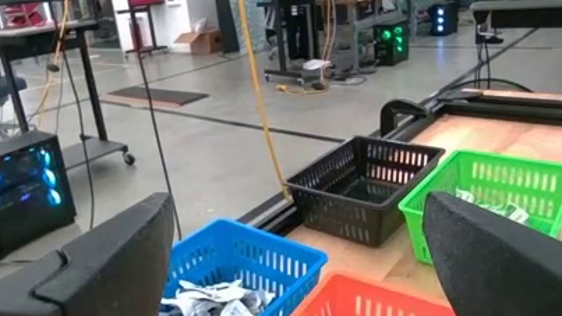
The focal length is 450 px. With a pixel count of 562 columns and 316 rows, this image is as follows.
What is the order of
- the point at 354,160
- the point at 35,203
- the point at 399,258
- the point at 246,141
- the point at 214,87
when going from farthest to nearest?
the point at 214,87 → the point at 246,141 → the point at 35,203 → the point at 354,160 → the point at 399,258

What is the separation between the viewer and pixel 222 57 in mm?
5053

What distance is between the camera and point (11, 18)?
256.8 cm

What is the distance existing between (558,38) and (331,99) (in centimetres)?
236.3

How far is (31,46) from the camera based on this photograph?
2438 mm

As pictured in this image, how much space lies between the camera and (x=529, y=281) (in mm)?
74

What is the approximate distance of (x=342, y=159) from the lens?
536mm

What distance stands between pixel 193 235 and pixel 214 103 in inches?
131.89

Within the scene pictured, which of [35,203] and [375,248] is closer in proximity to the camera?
[375,248]

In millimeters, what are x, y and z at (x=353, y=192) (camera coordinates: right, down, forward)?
(82, 39, 528)

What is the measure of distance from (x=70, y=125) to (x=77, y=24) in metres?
0.885

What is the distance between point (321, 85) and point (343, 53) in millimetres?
426

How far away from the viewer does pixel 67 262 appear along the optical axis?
69 millimetres

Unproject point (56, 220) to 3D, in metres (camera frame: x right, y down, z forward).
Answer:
(-1.050, 0.292, 2.065)

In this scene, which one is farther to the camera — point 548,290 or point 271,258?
point 271,258

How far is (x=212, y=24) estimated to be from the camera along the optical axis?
5.270 m

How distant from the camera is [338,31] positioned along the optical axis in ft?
12.787

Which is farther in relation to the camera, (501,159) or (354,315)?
(501,159)

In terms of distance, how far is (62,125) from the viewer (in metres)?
3.031

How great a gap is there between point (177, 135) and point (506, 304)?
3.052 m

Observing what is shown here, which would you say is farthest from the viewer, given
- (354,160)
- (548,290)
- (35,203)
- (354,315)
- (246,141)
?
(246,141)

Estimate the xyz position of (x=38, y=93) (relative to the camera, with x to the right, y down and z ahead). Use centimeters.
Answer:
(-184.6, -48.7, 329.1)

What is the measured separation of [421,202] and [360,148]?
0.153m
